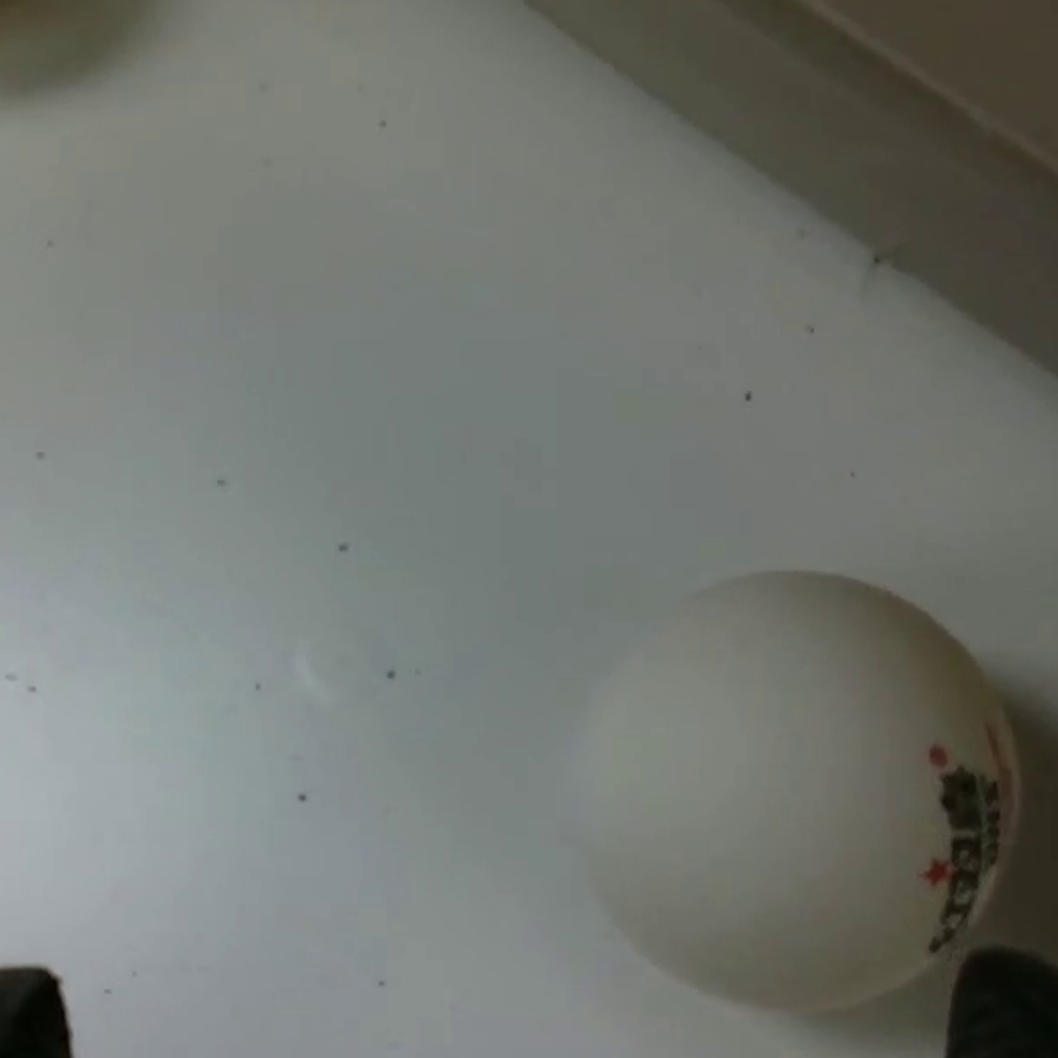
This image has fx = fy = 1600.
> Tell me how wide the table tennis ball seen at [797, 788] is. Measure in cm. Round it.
~4 cm
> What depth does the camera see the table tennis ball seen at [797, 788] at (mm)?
~137 mm
